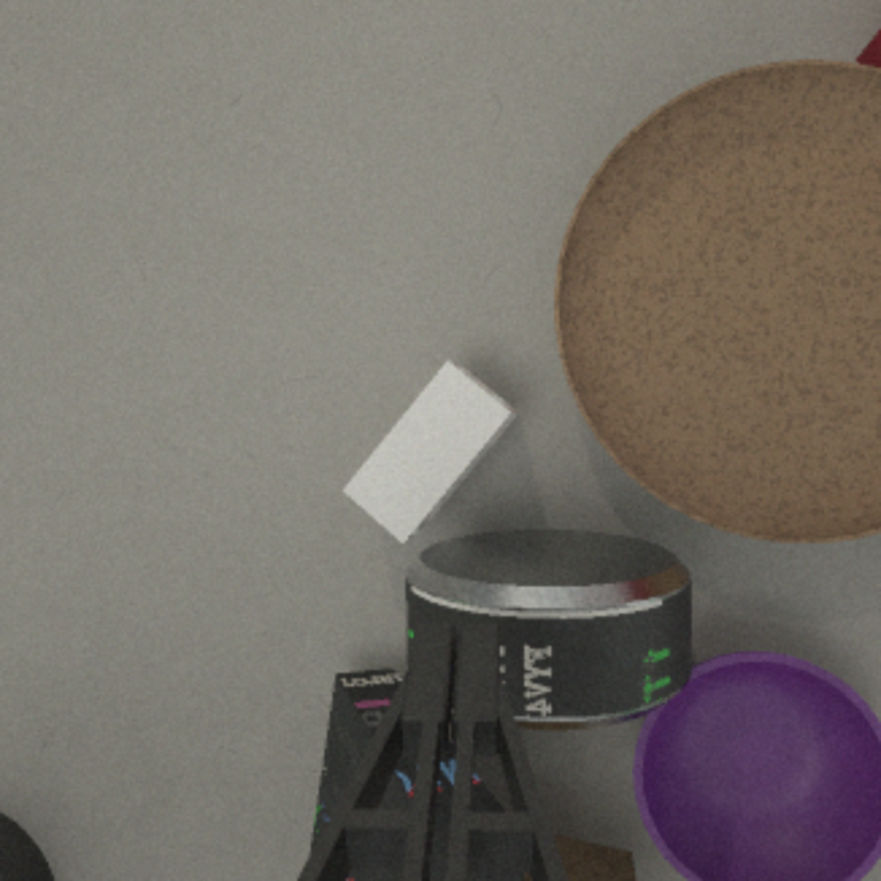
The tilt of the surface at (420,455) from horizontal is 0°.
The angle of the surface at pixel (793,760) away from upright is 88°.
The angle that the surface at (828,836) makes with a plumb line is 34°.
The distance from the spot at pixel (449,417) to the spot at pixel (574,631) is 8.2 cm.
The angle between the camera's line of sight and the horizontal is 78°.
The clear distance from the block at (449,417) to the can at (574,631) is 0.7 cm.
